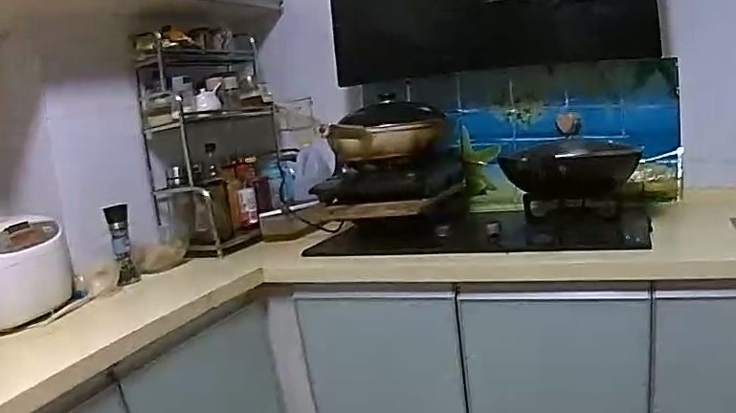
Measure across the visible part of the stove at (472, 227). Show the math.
Real span ≈ 73.5 cm
Edge pixels: (341, 231), (650, 223)
Span in the image = √((650 - 341)² + (231 - 223)²) = 309 px
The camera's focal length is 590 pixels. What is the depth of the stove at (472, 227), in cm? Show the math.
Depth = focal length × real span / span in the image = 590 × 73.5 / 309 = 140.3 cm
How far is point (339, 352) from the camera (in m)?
1.235
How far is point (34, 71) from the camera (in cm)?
100.9
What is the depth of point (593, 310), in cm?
104.3
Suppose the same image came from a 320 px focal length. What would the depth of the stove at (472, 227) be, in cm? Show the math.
Depth = focal length × real span / span in the image = 320 × 73.5 / 309 = 76.1 cm
